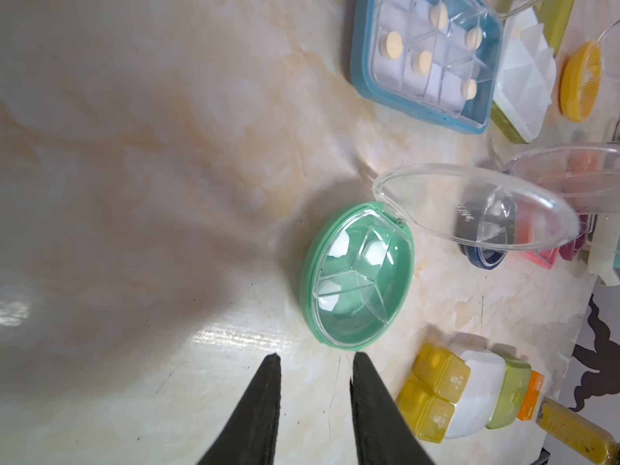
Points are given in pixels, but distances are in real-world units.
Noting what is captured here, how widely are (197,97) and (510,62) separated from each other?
204 mm

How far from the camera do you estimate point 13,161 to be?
0.229ft

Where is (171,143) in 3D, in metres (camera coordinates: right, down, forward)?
(-0.047, -0.028, 0.088)

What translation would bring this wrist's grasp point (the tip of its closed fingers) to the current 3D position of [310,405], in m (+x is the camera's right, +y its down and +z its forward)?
(0.000, 0.043, 0.051)

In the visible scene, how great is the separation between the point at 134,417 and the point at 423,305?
178 millimetres

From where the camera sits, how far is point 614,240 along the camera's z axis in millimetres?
397

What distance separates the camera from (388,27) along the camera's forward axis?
117 mm

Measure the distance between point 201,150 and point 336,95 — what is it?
0.066 m

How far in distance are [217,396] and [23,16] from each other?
134mm

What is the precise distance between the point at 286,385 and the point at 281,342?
0.080ft

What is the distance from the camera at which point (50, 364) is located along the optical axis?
0.271ft

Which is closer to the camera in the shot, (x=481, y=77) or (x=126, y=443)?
(x=126, y=443)

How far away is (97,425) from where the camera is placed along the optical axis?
93 mm

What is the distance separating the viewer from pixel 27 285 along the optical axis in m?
0.076

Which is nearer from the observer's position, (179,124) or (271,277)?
(179,124)

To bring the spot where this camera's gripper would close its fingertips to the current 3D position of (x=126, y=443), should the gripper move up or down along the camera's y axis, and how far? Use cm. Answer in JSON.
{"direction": "down", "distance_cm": 2.6}

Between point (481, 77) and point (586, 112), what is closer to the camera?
point (481, 77)

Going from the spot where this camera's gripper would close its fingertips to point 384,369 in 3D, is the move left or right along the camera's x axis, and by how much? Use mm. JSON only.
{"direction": "right", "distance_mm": 51}

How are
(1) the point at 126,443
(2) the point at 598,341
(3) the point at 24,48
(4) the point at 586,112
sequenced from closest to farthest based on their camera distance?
(3) the point at 24,48, (1) the point at 126,443, (4) the point at 586,112, (2) the point at 598,341

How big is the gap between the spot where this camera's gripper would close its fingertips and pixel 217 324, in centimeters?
4.3

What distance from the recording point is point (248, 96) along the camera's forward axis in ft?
0.323

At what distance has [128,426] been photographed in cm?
9.8

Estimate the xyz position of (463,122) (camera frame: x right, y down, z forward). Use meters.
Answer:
(0.091, -0.061, 0.151)

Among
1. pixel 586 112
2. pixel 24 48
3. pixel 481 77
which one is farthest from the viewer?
pixel 586 112

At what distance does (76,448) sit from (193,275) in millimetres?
65

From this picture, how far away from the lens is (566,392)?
1.973ft

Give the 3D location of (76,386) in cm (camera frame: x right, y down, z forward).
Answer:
(-7.7, 4.8, 8.8)
